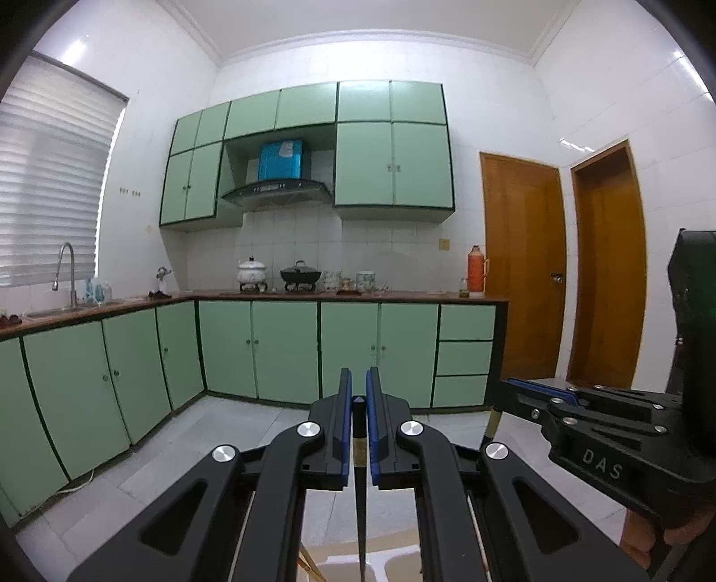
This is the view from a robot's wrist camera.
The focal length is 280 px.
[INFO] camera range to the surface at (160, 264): 1880 mm
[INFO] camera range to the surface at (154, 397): 1229 mm
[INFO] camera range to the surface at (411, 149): 1589 mm
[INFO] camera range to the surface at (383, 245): 2110 mm
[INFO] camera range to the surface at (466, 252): 2058 mm
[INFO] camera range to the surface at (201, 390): 1765 mm
